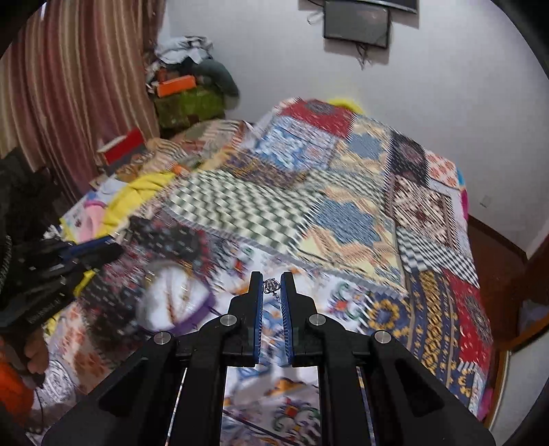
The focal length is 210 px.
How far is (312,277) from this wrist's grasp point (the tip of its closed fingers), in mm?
133

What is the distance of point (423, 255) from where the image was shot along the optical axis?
301 mm

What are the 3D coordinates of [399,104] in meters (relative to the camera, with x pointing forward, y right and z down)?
(0.973, 0.826, -0.767)

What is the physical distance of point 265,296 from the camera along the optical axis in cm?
24.7

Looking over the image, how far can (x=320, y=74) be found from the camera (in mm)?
1108

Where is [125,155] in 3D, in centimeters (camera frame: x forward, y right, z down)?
(95.4, -80.8, -40.4)

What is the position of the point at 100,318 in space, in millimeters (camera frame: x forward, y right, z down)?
(219, -249, 136)

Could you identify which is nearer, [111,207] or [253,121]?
[111,207]

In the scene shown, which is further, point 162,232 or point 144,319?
point 162,232

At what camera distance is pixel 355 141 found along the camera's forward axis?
1.951 ft

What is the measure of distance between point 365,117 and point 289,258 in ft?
2.194

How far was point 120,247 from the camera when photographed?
0.160m

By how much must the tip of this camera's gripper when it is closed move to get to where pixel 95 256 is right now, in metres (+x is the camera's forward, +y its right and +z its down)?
(0.005, -0.146, -0.012)

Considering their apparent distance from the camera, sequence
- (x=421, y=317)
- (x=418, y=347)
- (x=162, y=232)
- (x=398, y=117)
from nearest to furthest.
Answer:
1. (x=418, y=347)
2. (x=421, y=317)
3. (x=162, y=232)
4. (x=398, y=117)

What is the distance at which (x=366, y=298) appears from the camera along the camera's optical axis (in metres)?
0.230

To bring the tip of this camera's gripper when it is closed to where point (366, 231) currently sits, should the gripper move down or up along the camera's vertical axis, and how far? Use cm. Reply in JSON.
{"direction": "up", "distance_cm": 2.8}

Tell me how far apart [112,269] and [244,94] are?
1663 mm

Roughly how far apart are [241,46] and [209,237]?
1.625m

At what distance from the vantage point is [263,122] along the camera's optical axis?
64.8 centimetres

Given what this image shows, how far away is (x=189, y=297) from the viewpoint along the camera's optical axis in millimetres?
227

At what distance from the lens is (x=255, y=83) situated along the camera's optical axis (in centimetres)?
136.3

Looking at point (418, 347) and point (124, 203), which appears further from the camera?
point (124, 203)

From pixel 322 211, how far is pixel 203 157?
736 millimetres

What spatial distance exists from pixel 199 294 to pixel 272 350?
107mm

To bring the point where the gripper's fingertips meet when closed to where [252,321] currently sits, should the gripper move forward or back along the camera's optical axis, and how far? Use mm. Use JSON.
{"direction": "back", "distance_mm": 48}

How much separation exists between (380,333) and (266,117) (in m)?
0.744

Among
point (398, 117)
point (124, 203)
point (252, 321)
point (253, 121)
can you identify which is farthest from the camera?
point (253, 121)
